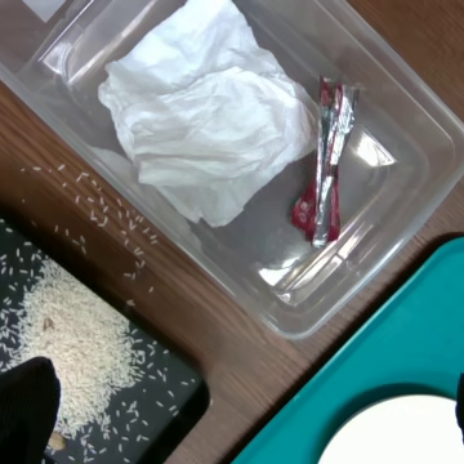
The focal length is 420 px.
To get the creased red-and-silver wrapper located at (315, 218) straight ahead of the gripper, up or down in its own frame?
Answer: down
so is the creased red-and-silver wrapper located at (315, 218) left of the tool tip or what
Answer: No.
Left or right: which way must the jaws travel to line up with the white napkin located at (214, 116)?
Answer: left
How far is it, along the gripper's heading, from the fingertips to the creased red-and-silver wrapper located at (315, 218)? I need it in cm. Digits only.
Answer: 23.6
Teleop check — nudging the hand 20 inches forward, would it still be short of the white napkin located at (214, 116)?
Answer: No.
